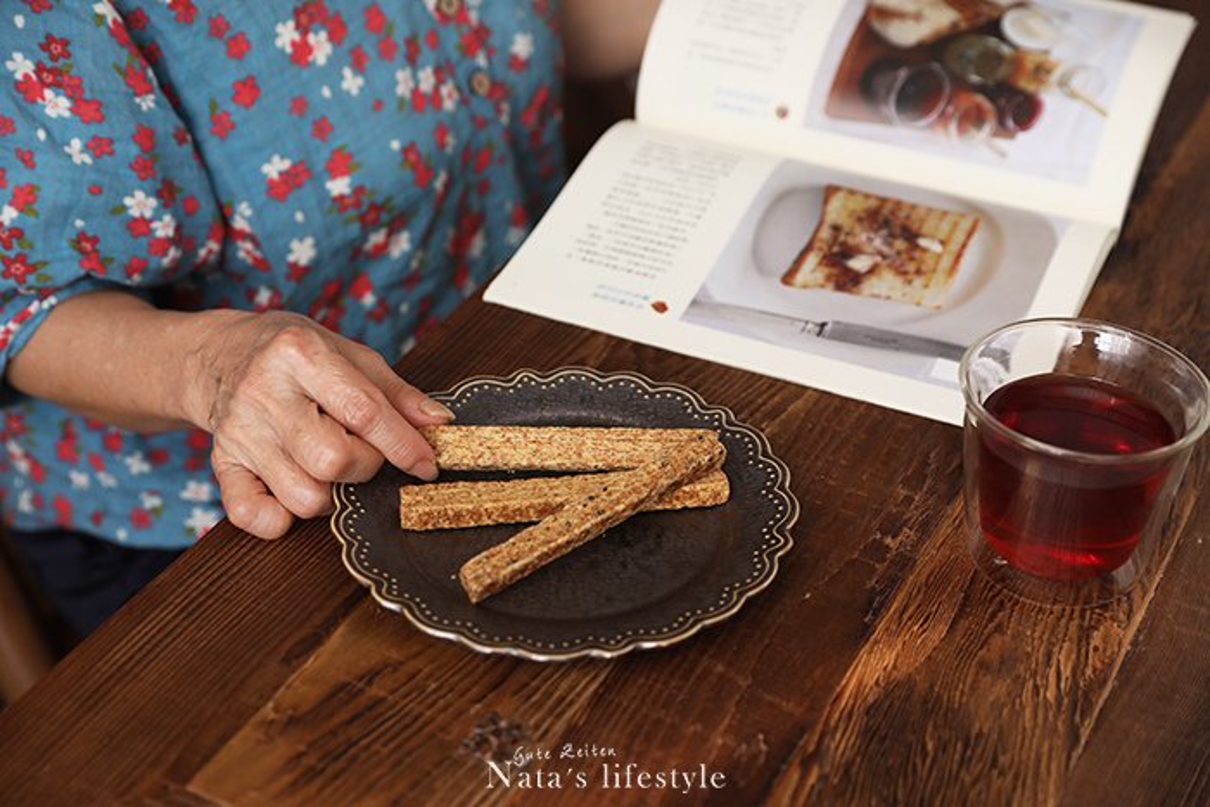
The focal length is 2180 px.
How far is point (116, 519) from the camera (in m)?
1.012
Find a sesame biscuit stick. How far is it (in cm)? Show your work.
Pixel: (531, 498)
Endpoints: (400, 508), (728, 488)
Span in pixels = sqrt((728 - 400)^2 + (508 - 488)^2) = 329 px
Real span: about 11.4 cm
Depth = focal length * real span / span in pixels = 2180 * 11.4 / 329 = 75.5 cm
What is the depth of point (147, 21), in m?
0.893
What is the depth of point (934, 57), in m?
0.956
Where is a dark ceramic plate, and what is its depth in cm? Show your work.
Pixel: (605, 569)
Endpoints: (343, 555), (796, 514)
Span in pixels = sqrt((796 - 343)^2 + (555 - 514)^2) = 455 px
Real span: about 15.4 cm
Depth = focal length * real span / span in pixels = 2180 * 15.4 / 455 = 73.8 cm
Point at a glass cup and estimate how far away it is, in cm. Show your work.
Pixel: (1074, 455)
Endpoints: (1050, 600), (1098, 324)
Span in pixels = sqrt((1098 - 1050)^2 + (600 - 324)^2) = 280 px
Real span: about 9.6 cm
Depth = focal length * real span / span in pixels = 2180 * 9.6 / 280 = 74.7 cm
